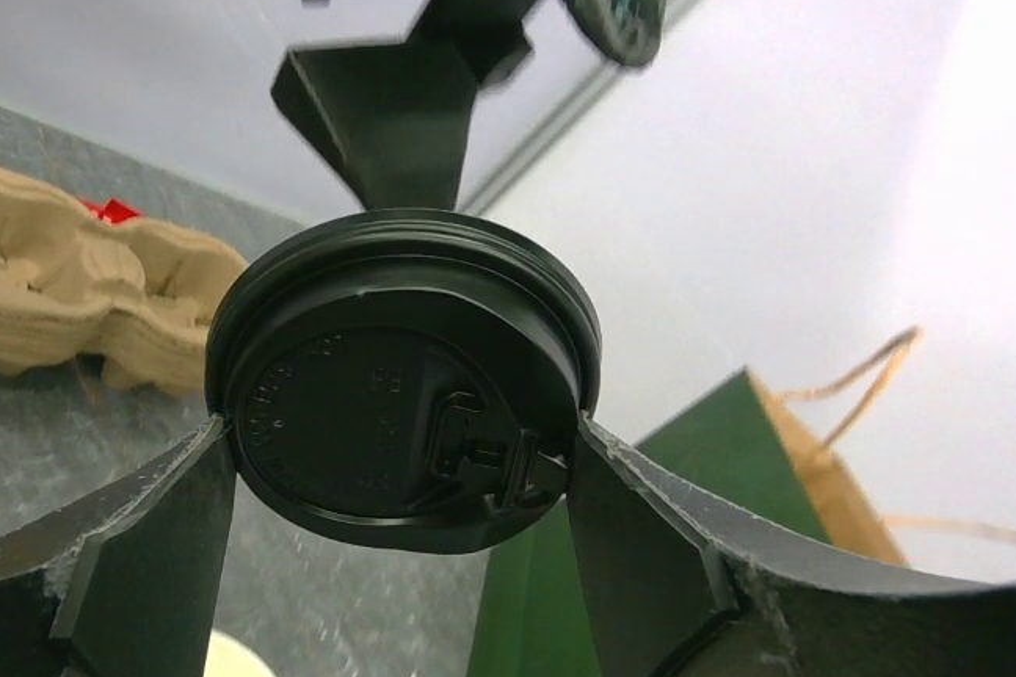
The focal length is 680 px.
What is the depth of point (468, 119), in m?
0.213
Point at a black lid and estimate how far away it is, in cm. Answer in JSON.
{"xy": [400, 370], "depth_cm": 13.3}
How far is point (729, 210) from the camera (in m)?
0.747
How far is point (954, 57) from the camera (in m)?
0.633
